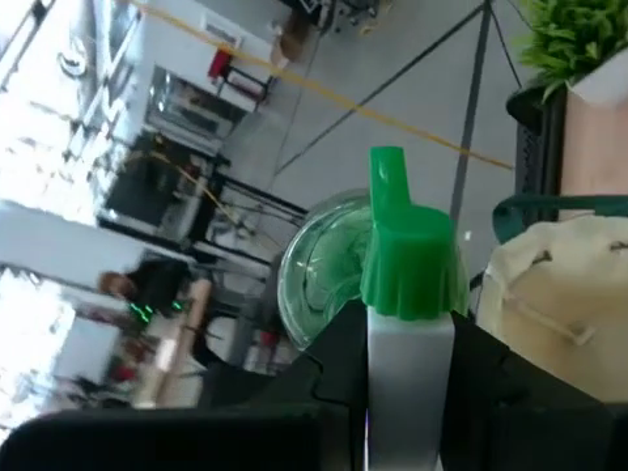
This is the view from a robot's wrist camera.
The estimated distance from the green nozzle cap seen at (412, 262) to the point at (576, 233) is 0.28 m.
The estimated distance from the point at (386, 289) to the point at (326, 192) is 3.54 m.
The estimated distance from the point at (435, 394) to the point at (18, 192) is 4.26 m.
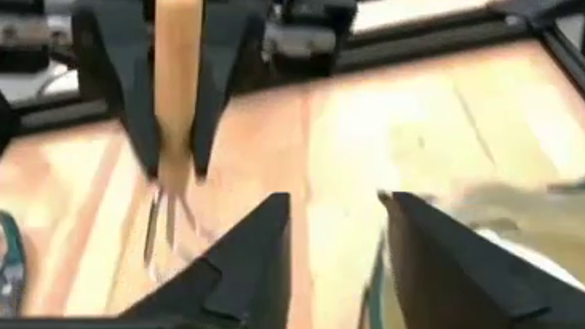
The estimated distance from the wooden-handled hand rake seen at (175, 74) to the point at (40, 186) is 0.52 m.
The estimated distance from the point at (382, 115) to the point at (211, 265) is 0.53 m.
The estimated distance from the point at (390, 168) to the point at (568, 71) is 0.24 m.
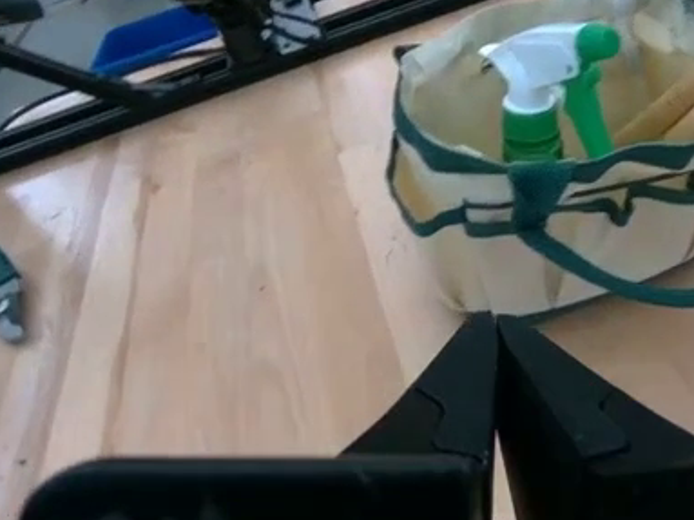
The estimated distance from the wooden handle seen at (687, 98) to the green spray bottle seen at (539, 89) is 0.07 m.
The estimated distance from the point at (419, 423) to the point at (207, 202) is 0.52 m.
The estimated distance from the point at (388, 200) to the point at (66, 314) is 0.28 m.
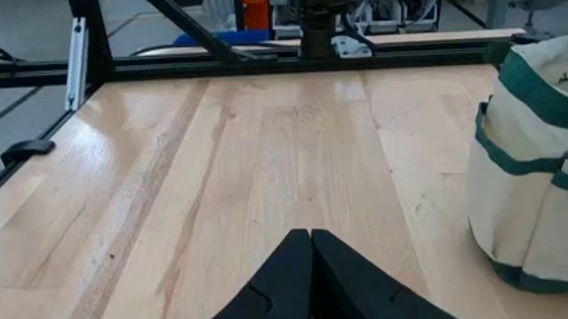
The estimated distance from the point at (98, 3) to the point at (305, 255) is 0.72 m.
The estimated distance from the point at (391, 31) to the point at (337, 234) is 2.09 m.
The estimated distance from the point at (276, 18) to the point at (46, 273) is 2.13 m.
